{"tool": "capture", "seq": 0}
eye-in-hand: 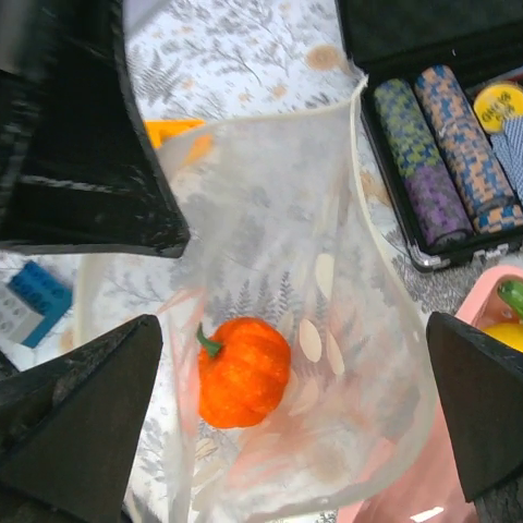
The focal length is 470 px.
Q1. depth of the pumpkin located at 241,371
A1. 334 millimetres

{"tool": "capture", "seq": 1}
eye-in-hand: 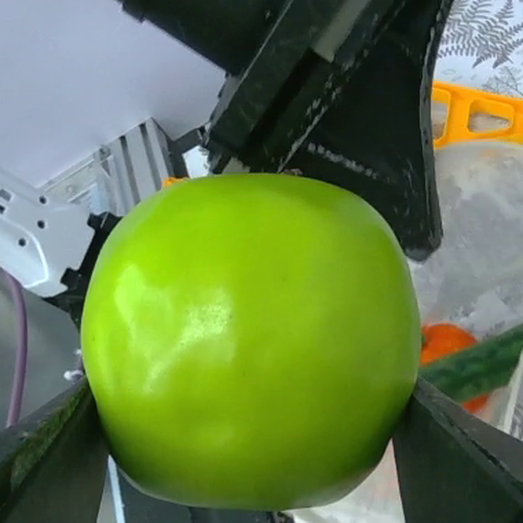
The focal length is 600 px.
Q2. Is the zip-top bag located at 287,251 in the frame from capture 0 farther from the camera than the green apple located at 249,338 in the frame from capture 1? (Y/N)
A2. Y

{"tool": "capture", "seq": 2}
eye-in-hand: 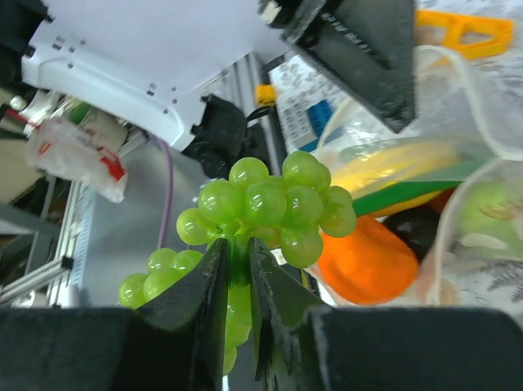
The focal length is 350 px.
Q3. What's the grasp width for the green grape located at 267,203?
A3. 18 millimetres

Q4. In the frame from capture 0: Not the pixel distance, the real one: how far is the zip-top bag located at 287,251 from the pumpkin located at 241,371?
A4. 148 millimetres

